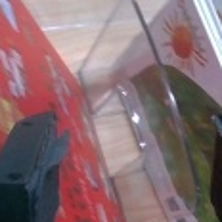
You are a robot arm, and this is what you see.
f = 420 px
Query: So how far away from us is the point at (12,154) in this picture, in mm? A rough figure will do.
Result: The distance from the camera to the point at (12,154) comes out to 82 mm.
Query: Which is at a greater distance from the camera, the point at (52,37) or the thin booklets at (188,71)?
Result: Between the thin booklets at (188,71) and the point at (52,37), the one that lies farther from the camera is the point at (52,37).
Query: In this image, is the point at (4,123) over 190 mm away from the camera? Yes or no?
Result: no
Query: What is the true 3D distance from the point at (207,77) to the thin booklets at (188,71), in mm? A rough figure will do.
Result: The actual distance between the point at (207,77) and the thin booklets at (188,71) is close to 19 mm.
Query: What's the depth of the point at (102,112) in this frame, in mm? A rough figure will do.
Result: The point at (102,112) appears at a camera distance of 366 mm.
